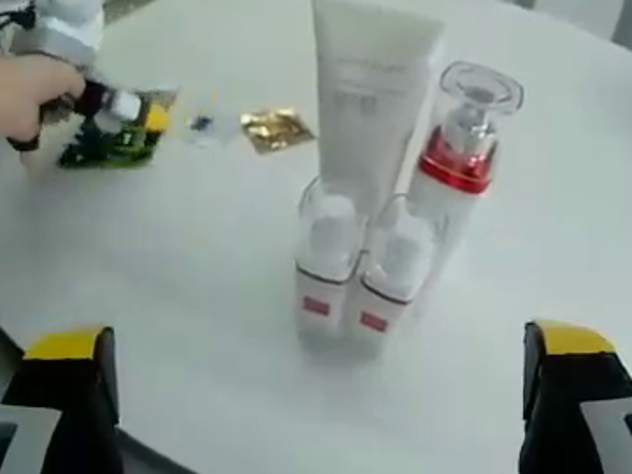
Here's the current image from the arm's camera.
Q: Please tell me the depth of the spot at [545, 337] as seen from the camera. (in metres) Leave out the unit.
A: 0.092
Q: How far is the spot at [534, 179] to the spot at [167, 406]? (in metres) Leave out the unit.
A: 0.392
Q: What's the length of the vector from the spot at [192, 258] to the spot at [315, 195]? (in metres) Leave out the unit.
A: 0.156
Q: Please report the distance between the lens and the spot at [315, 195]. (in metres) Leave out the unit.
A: 0.161
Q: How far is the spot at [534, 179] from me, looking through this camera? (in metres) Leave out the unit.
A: 0.348
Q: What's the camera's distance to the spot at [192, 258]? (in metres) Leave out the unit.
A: 0.278
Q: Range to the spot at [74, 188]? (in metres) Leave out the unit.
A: 0.315
